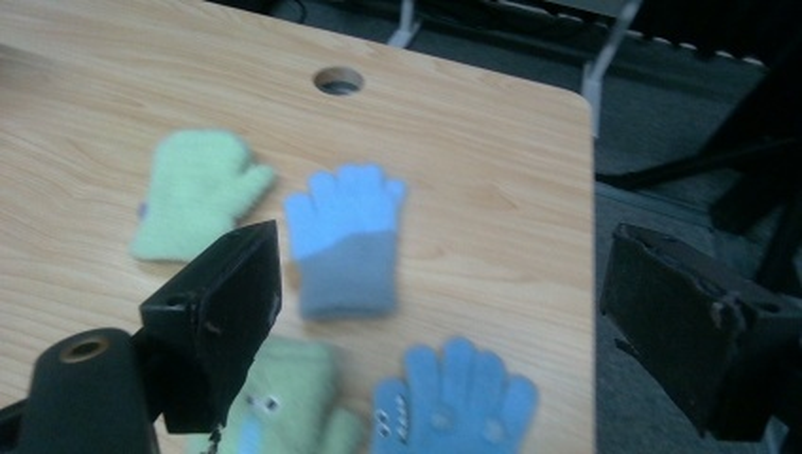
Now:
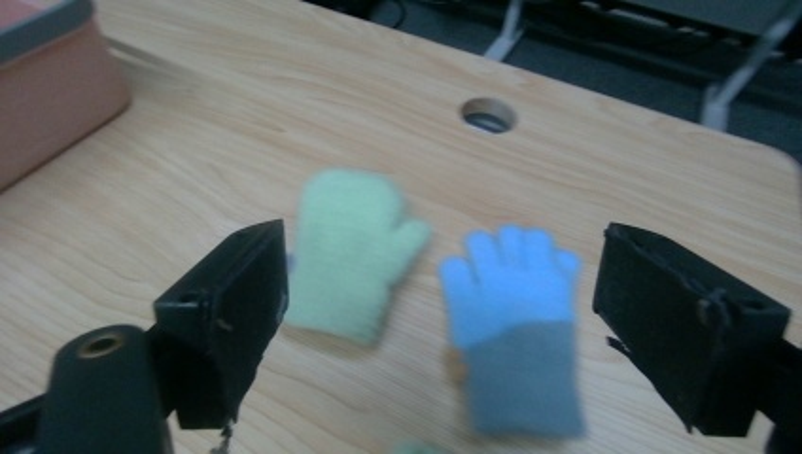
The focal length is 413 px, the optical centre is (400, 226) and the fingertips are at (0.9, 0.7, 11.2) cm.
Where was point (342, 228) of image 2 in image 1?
[191, 177]
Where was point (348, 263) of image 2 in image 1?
[197, 204]
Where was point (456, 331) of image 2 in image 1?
[294, 249]
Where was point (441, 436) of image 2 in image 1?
[284, 329]
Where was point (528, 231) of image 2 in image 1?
[363, 168]
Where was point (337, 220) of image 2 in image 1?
[186, 170]
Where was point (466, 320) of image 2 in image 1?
[303, 239]
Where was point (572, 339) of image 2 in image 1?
[395, 245]
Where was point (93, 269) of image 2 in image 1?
out of view
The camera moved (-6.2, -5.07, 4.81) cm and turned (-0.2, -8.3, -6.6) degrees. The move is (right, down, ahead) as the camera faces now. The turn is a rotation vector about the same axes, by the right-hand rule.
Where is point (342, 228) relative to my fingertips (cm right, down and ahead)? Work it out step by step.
Same point in image 1: (191, 177)
Lens distortion: small
With the camera's turn undone = (191, 177) rotated by (0.2, 8.3, 6.6) degrees = (268, 159)
Shift in x = 268 - 342 = -74 px
Pixels from centre = 268 - 400 = -132 px
Depth = (focal length · move right - pixels from centre · move ahead) / shift = (413 · (-6.2) - (-132) · 4.81) / (-74) = (-2560.6 - (-634.92)) / (-74) = -1925.68 / (-74) = 26.0 cm
Right of the camera = (x - centre x) · depth / focal length = (342 - 400) · 26.0 / 413 = -3.7 cm
Down from the camera = (y - centre y) · depth / focal length = (228 - 226) · 26.0 / 413 = 0.1 cm
From the fingertips = (right, down, depth) - fingertips = (-3.7, 0.1, 26.0) - (0.9, 0.7, 11.2) = (-4.6, -0.6, 14.8) cm
Is that point where the fingertips would close? no
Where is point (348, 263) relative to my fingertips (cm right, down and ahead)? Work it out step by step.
Same point in image 1: (197, 204)
Lens distortion: small
With the camera's turn undone = (197, 204) rotated by (0.2, 8.3, 6.6) degrees = (270, 185)
Shift in x = 270 - 348 = -78 px
Pixels from centre = 270 - 400 = -130 px
Depth = (focal length · move right - pixels from centre · move ahead) / shift = (413 · (-6.2) - (-130) · 4.81) / (-78) = (-2560.6 - (-625.3)) / (-78) = -1935.3 / (-78) = 24.8 cm
Right of the camera = (x - centre x) · depth / focal length = (348 - 400) · 24.8 / 413 = -3.1 cm
Down from the camera = (y - centre y) · depth / focal length = (263 - 226) · 24.8 / 413 = 2.2 cm
From the fingertips = (right, down, depth) - fingertips = (-3.1, 2.2, 24.8) - (0.9, 0.7, 11.2) = (-4.0, 1.5, 13.6) cm
Is that point where the fingertips would close? no
